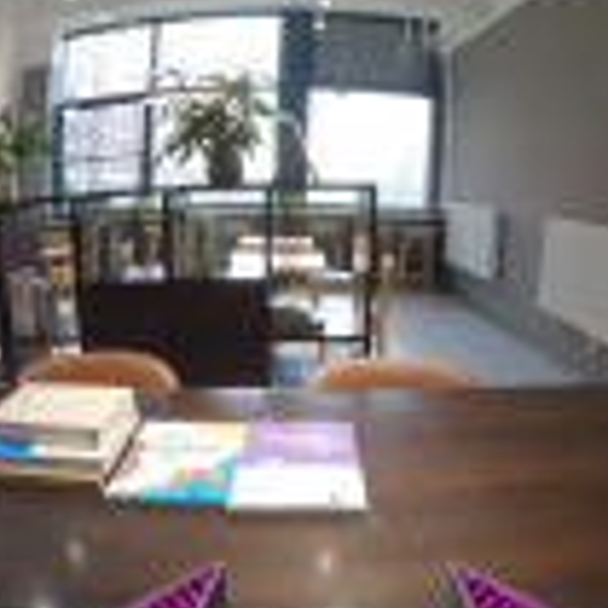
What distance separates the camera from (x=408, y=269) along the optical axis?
21.237 feet

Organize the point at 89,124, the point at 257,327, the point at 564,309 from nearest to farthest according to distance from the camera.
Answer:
the point at 257,327 < the point at 564,309 < the point at 89,124

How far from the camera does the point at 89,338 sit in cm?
196.2

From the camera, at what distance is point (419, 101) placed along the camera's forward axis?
6.308 metres

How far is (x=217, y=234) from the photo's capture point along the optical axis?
79.30 inches

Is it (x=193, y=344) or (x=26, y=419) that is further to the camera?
(x=193, y=344)

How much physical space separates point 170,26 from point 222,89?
17.215 ft

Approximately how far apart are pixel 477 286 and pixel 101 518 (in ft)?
17.068

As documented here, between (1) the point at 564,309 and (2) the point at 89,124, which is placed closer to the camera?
(1) the point at 564,309

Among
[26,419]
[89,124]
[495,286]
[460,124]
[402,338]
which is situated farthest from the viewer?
[89,124]

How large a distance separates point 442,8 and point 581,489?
6.090 meters

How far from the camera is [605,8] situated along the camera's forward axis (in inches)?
99.78

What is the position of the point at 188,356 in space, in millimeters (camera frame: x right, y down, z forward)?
(-460, 197, 1968)

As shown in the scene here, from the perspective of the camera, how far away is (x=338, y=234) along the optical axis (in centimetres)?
608.0

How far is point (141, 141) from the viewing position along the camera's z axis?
626.7cm

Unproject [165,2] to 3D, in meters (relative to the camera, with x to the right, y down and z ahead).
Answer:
(-1.716, -3.747, 5.217)

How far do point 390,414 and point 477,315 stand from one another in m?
4.595

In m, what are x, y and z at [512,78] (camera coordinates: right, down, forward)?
(1.901, -2.201, 4.158)

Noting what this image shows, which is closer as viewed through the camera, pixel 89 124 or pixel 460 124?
pixel 460 124

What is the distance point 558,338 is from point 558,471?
10.564 feet

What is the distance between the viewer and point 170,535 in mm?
611

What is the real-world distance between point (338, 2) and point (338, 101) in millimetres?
1377

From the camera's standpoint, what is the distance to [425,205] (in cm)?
659.5
